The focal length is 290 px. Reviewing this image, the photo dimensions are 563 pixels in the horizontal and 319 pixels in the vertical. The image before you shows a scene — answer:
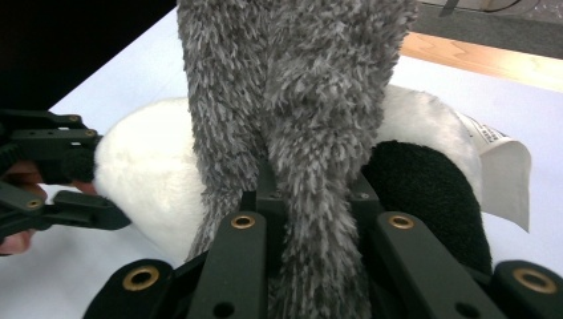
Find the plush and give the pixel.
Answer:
(152, 174)

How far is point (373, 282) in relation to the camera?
7.1 centimetres

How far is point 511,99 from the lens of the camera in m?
0.266

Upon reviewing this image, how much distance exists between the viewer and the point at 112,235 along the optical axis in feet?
0.936

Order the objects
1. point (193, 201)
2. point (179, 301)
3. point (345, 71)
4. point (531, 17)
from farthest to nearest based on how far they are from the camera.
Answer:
point (531, 17), point (193, 201), point (345, 71), point (179, 301)

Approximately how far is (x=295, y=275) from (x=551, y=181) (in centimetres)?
25.0

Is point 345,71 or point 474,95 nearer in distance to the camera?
point 345,71

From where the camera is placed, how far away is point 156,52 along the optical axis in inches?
17.50

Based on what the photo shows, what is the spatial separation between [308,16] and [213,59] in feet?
0.116

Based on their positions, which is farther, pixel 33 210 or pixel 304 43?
pixel 33 210

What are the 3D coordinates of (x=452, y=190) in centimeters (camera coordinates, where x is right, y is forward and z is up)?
(5.5, 9.2, -1.0)

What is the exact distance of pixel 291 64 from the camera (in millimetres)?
86

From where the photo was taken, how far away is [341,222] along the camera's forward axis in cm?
7.4

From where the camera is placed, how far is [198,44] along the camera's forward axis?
0.098m

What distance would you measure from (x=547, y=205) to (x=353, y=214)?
0.223 metres

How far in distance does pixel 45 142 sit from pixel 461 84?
359mm

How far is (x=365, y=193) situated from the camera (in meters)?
0.081

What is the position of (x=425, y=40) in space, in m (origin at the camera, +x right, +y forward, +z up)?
(0.183, 0.363, 0.150)

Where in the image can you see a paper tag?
(499, 156)
